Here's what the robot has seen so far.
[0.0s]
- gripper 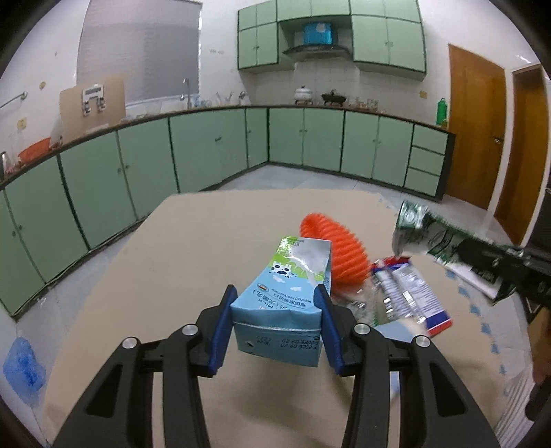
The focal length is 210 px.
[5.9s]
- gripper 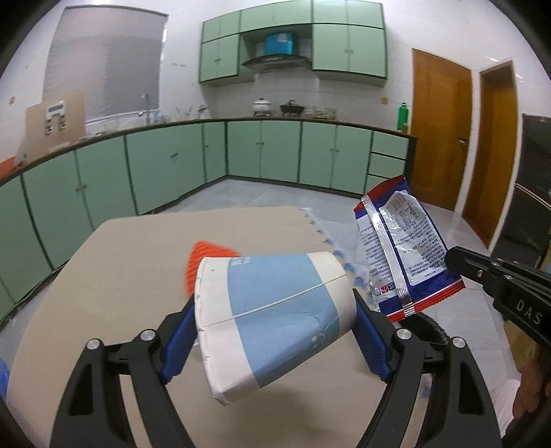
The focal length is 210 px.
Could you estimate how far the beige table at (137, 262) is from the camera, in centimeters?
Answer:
30.3
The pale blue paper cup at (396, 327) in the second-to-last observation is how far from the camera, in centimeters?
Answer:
14.4
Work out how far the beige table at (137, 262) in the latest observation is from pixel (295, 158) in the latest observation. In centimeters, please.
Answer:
205.8
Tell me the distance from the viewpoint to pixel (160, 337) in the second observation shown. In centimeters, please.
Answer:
7.0
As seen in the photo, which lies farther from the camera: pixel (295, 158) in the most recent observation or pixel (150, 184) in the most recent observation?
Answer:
pixel (295, 158) in the most recent observation
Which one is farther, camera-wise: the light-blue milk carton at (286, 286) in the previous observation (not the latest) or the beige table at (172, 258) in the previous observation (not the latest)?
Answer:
beige table
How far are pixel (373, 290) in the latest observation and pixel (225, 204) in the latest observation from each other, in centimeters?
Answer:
176.3
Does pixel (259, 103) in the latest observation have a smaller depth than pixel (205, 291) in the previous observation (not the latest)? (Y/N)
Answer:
N.
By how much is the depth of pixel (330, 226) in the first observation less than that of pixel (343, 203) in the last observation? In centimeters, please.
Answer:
166.3
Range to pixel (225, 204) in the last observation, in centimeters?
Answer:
182.5
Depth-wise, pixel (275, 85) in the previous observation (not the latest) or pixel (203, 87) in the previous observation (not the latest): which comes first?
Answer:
pixel (203, 87) in the previous observation (not the latest)
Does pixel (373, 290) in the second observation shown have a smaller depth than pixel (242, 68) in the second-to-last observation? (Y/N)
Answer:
Y.
